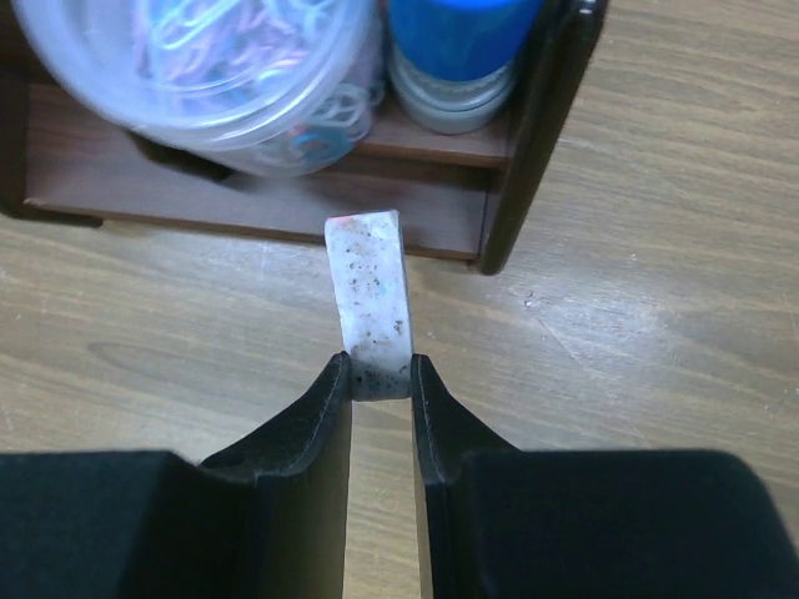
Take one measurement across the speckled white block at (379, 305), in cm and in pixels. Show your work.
Physical size ≈ 1.9 cm
Opposite edges: (340, 311), (407, 302)
Size in the image = √((407 − 340)² + (311 − 302)²) = 68 px
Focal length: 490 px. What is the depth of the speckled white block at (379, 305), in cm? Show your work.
Depth = focal length × physical size / size in the image = 490 × 1.9 / 68 = 13.7 cm
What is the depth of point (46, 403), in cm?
22.9
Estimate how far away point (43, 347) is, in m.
0.228
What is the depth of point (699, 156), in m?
0.210
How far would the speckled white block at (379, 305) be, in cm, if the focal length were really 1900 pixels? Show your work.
Depth = focal length × physical size / size in the image = 1900 × 1.9 / 68 = 53.1 cm
